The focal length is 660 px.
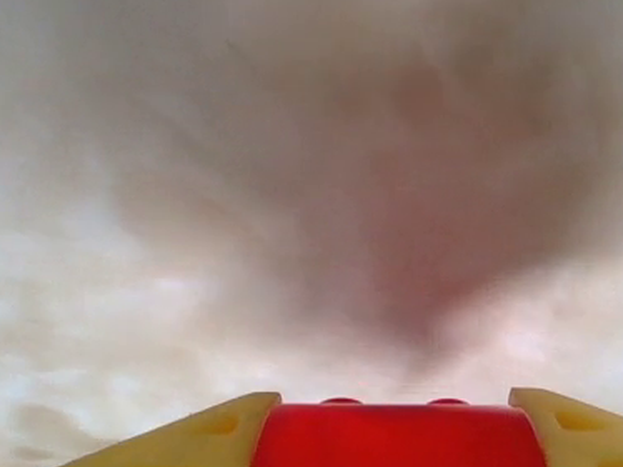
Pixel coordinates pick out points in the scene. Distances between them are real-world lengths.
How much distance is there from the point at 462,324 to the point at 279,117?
0.157 feet

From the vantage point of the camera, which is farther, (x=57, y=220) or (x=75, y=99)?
(x=57, y=220)

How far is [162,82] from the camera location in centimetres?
9.2

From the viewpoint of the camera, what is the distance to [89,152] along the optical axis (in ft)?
0.349

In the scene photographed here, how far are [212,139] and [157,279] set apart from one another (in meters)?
0.038

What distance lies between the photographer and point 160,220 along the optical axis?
0.371ft

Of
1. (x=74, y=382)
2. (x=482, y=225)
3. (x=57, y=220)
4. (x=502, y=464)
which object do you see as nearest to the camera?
(x=502, y=464)

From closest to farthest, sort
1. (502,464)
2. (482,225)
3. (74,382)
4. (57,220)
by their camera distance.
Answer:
(502,464) < (482,225) < (57,220) < (74,382)

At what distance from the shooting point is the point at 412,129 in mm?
86

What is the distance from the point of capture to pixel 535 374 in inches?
4.54

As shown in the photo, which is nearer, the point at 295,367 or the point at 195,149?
the point at 195,149

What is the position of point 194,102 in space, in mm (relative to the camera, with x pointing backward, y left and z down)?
(-93, 16, -18)

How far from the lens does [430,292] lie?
0.353ft

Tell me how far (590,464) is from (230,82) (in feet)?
0.210

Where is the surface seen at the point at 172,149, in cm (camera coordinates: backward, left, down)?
(-10.1, 2.1, -1.3)

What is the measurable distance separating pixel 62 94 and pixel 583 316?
8.7 cm

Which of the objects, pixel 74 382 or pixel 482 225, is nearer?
pixel 482 225

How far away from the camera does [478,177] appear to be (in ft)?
0.291

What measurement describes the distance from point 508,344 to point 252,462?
5.5cm

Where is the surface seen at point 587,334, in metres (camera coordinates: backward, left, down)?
(-0.104, -0.045, 0.017)

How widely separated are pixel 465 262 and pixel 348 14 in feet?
0.143

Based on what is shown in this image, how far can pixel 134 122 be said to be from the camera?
0.325 ft

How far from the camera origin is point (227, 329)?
131 millimetres
